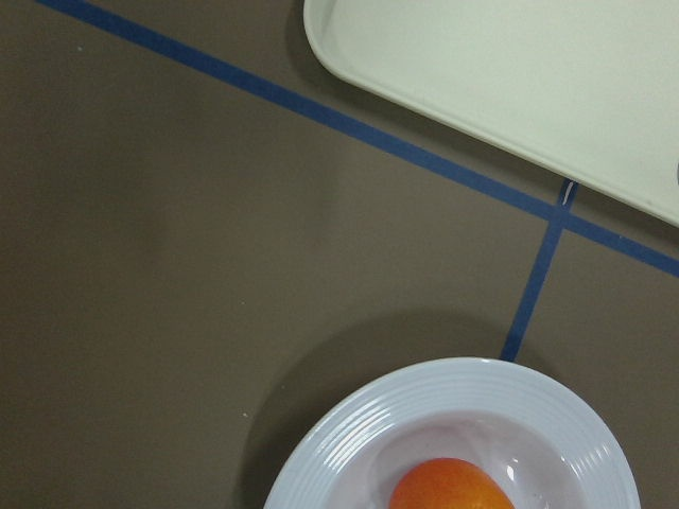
> What distance separates the spot at 291,150 from the spot at 215,463? Answer in millimeters.
It comes to 181 mm.
> how about the spot at 215,463, is it farther than 400 mm from the camera
no
> Between the spot at 526,344 and the spot at 185,34, what's the distance? Answer in millimeters.
They're about 266 mm apart.
> Please estimate how far the spot at 317,353 lies from the spot at 327,311. Answer in millimeters.
~25 mm
